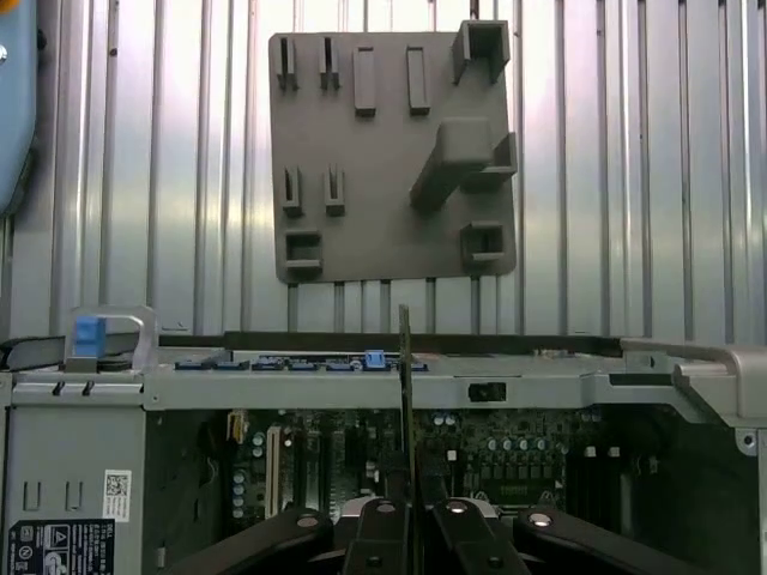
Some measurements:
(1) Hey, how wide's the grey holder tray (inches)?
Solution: 7.9 in
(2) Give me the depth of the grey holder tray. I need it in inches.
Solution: 16.1 in
